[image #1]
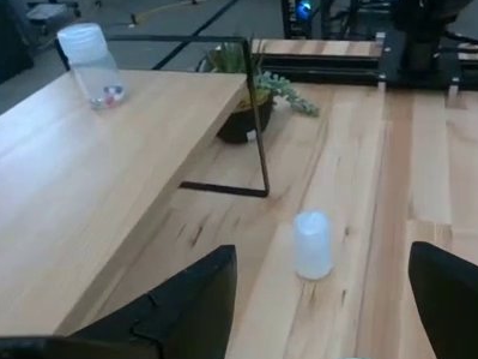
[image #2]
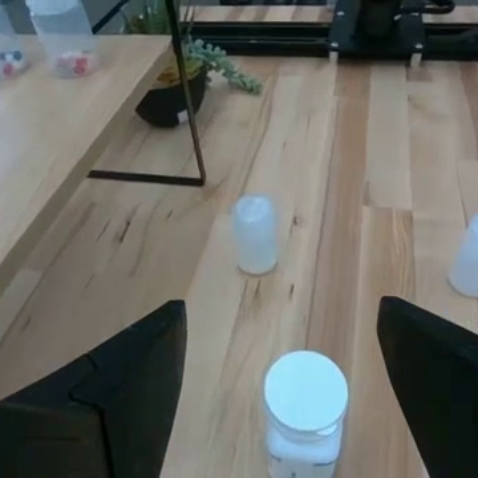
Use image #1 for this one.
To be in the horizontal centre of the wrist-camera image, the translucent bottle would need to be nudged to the left.
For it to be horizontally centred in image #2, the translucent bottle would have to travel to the right.
